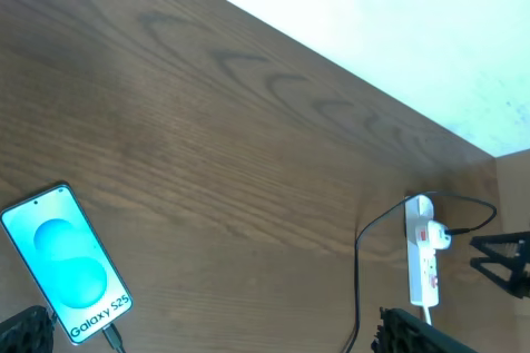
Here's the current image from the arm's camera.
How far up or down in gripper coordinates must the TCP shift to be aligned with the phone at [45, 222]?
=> You'd move 99 millimetres down.
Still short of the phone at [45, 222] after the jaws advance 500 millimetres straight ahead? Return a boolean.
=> False
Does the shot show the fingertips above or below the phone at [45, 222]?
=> In the shot, the fingertips are below the phone at [45, 222].
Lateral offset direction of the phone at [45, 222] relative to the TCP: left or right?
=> That's left.
